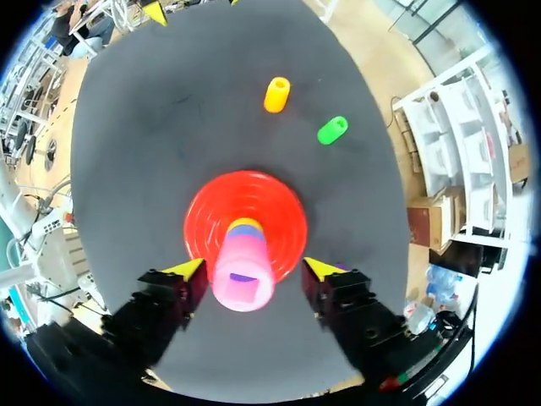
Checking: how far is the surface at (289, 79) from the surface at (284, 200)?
about 8.1 inches

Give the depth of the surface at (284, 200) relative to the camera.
about 9.1 inches

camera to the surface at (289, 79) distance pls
about 9.9 inches

